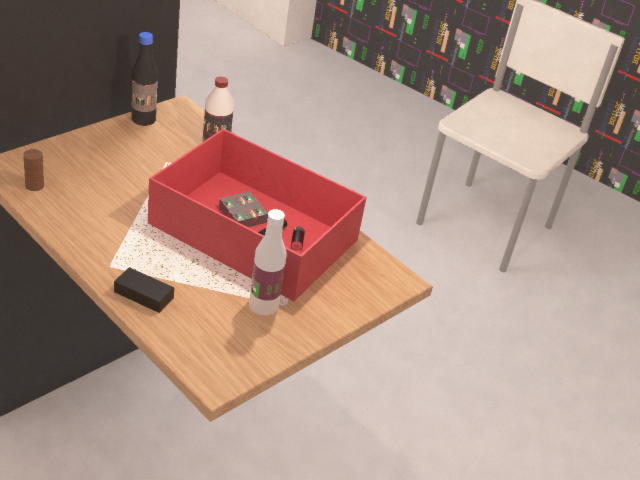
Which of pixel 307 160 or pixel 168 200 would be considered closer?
pixel 168 200

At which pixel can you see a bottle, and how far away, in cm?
(269,267), 183.7 cm

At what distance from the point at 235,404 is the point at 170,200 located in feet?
1.590

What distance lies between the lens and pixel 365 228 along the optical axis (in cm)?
372.2

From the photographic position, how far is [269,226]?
1800 mm

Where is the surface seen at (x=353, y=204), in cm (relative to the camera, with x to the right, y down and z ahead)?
(7.2, -7.7, 209.1)

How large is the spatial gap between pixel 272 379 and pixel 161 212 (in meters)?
0.471

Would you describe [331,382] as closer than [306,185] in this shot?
No

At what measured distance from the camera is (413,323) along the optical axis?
10.978ft

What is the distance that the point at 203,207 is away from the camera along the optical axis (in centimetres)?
196.5

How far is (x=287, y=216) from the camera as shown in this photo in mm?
2167

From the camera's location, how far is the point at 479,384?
316.4 centimetres

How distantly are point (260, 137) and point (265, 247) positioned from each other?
2334 millimetres

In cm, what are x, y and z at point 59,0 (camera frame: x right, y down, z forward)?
(-58.0, -53.3, 215.3)

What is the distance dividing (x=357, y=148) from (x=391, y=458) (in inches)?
64.66

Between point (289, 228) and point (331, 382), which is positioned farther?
point (331, 382)

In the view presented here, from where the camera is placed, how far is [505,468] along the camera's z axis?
290.9cm

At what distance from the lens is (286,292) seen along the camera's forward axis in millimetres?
1957
